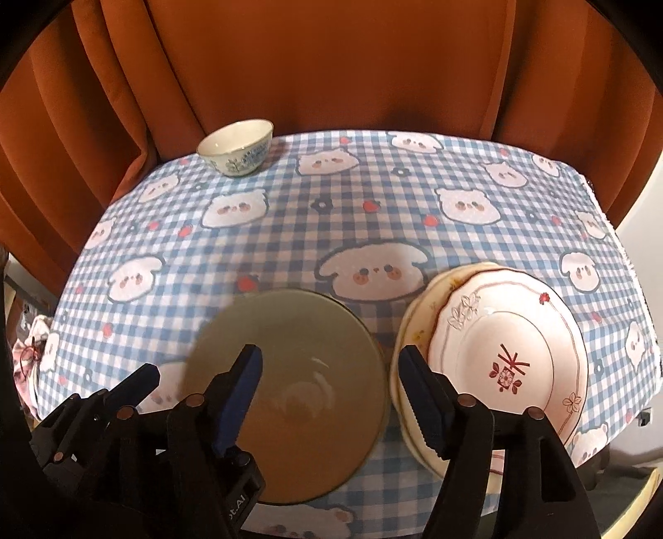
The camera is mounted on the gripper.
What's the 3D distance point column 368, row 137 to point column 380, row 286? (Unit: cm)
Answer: about 32.2 centimeters
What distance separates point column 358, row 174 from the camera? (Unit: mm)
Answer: about 362 millimeters
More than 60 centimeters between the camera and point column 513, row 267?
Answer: no
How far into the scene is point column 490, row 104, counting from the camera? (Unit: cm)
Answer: about 32.9 centimeters
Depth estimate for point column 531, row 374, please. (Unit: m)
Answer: about 0.169 meters
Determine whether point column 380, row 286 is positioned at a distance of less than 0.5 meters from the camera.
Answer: yes
